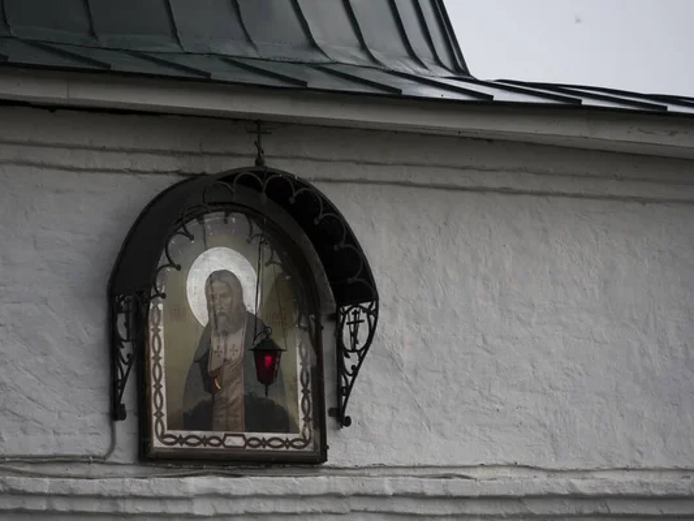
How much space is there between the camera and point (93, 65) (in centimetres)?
1156

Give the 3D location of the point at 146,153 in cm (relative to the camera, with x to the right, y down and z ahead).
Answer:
(-84, -45, 1228)

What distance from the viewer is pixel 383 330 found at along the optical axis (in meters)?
12.7

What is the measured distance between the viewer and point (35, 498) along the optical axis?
11.4 metres

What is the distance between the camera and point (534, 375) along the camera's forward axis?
1306cm

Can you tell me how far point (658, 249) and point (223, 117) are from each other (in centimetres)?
240

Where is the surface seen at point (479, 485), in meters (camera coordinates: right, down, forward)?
(0.57, 0.97, 12.54)

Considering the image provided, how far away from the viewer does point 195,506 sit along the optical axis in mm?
11741

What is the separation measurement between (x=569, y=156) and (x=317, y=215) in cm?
157

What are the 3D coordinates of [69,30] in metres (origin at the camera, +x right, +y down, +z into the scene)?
(-1.19, -0.99, 12.55)

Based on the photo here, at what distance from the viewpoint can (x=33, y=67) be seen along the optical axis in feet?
37.1

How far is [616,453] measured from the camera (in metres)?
13.2

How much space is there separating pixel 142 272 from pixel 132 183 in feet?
2.29

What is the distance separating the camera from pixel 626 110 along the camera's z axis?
12772 mm

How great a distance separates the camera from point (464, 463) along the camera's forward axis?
1271 centimetres

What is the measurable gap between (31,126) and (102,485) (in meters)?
1.54

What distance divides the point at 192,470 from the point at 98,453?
0.43 m

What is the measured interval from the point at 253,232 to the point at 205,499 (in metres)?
1.30
